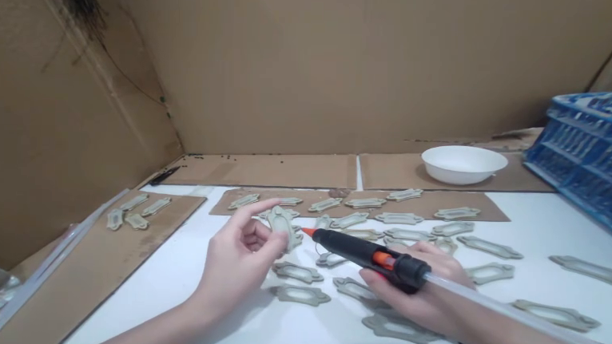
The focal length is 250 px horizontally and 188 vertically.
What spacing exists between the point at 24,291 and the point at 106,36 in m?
0.510

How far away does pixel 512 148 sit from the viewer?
1.876 ft

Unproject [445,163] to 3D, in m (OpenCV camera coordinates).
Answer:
(0.223, -0.014, 0.436)

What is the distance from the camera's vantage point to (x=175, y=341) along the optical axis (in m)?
0.160

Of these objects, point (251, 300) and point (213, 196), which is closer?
point (251, 300)

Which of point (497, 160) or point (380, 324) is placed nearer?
point (380, 324)

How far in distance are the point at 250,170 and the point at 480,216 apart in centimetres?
41.4

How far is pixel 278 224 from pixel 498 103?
0.545 m

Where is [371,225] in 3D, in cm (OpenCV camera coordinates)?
(9.0, 10.1, 35.4)

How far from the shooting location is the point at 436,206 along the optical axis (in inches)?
15.18

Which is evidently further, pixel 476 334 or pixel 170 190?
pixel 170 190

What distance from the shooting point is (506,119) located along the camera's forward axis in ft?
1.807

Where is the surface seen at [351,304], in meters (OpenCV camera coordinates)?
(0.045, 0.176, 0.238)

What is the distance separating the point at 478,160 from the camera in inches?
16.92

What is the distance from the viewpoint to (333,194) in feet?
1.431

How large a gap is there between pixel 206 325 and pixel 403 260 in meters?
0.161

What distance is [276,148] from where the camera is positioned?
0.633 metres

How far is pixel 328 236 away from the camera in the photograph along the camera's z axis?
0.726ft

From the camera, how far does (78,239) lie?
0.336 m

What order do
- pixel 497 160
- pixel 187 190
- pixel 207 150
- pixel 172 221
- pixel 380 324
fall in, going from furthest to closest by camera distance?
1. pixel 207 150
2. pixel 187 190
3. pixel 497 160
4. pixel 172 221
5. pixel 380 324

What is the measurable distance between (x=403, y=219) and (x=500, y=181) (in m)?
0.220

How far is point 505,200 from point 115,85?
0.690 metres

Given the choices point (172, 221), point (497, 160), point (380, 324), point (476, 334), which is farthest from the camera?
point (497, 160)
